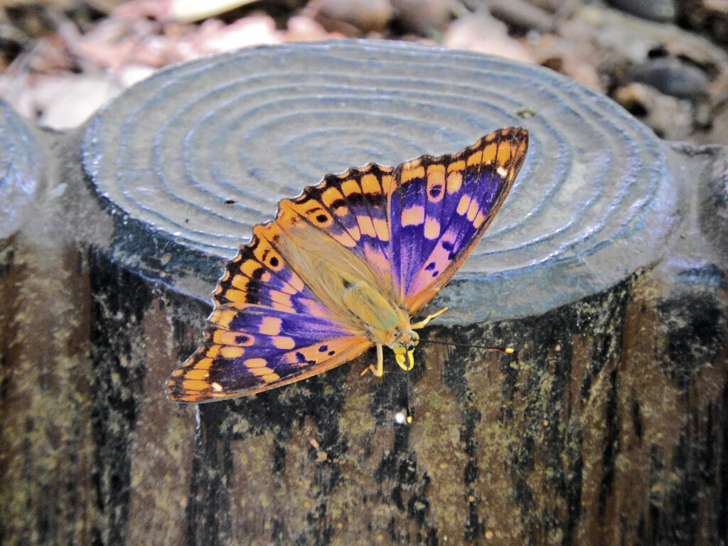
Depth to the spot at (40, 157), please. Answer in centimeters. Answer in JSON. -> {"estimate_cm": 20}
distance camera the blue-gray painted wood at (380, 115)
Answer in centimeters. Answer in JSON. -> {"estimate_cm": 21}
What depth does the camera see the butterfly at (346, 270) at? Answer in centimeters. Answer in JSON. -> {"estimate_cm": 18}
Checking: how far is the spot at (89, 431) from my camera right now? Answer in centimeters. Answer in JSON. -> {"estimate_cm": 19}
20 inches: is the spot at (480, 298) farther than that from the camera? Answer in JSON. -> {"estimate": false}
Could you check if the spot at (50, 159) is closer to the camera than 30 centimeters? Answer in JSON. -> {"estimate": true}
